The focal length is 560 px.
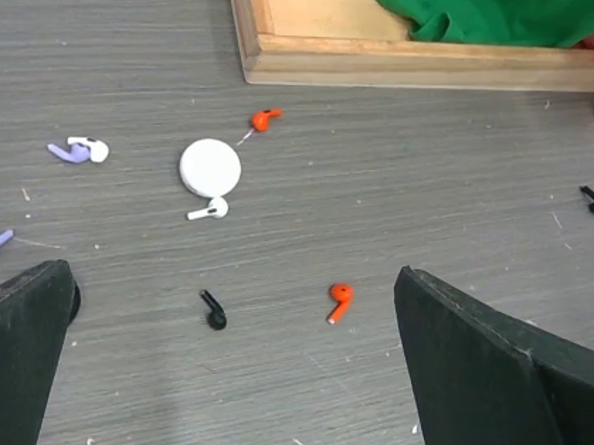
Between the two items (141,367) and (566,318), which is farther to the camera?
(566,318)

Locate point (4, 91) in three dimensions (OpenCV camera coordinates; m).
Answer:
(-0.234, -0.105, 0.420)

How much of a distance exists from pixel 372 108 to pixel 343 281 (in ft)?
0.579

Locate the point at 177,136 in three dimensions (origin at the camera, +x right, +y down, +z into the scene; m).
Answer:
(-0.100, -0.072, 0.457)

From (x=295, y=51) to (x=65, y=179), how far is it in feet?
0.706

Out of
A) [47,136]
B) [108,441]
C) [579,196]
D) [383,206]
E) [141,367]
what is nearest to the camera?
[108,441]

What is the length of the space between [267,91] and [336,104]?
6.8 centimetres

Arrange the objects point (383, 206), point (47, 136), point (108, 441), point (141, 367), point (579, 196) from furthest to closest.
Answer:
point (579, 196)
point (383, 206)
point (47, 136)
point (141, 367)
point (108, 441)

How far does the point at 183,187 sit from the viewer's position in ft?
1.451

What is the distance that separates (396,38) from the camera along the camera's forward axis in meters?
0.574

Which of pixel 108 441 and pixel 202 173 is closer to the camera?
pixel 108 441

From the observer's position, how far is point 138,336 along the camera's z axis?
389 mm

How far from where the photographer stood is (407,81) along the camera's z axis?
1.795 feet

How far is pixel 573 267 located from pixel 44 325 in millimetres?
524

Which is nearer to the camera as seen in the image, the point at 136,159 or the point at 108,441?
the point at 108,441

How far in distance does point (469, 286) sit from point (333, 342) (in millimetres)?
139

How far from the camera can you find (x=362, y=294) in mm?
460

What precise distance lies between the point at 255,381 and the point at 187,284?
8.7 centimetres

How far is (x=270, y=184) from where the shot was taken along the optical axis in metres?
0.469

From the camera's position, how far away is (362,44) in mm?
490

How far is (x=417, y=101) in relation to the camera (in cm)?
55.6

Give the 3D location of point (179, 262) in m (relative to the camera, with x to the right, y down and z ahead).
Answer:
(-0.090, 0.031, 0.418)

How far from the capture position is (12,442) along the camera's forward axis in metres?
0.106
